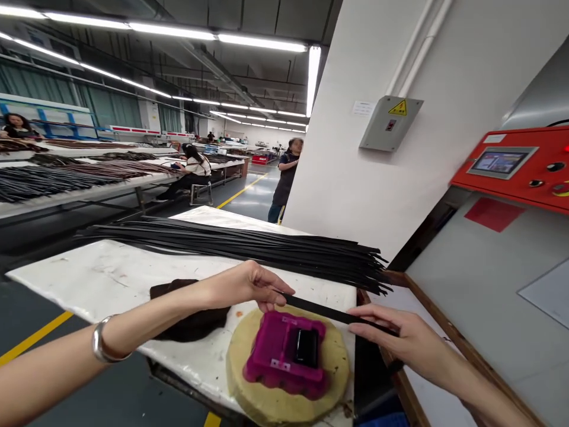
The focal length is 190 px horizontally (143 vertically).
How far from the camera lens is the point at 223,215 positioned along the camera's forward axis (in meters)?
0.834

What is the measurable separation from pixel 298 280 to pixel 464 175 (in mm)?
1047

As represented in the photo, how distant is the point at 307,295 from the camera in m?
0.477

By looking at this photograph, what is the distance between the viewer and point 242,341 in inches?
11.94

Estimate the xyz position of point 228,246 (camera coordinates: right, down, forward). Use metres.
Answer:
(-0.181, 0.138, 0.601)

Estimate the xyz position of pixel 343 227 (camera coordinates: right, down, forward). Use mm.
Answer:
(375, 120, 1236)

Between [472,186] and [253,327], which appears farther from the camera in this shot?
[472,186]

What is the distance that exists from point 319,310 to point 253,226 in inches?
22.30

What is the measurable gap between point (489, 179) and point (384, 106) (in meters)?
0.600

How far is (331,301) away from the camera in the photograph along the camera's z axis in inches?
18.56

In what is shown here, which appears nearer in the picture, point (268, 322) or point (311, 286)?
point (268, 322)

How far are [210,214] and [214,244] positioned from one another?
0.915 feet

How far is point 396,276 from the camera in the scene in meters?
1.261

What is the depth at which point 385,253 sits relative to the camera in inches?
51.86

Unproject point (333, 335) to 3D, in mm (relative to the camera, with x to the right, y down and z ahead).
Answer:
(83, 281, 336)

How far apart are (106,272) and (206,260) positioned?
22.4cm

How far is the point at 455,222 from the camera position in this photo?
108.4cm

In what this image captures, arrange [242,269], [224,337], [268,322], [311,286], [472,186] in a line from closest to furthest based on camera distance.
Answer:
1. [242,269]
2. [268,322]
3. [224,337]
4. [311,286]
5. [472,186]

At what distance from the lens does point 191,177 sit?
106.75 inches

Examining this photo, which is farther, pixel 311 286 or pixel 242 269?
pixel 311 286

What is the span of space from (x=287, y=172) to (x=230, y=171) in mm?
3330

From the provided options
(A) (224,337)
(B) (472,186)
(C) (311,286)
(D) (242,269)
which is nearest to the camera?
(D) (242,269)

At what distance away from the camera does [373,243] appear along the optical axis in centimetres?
128.4
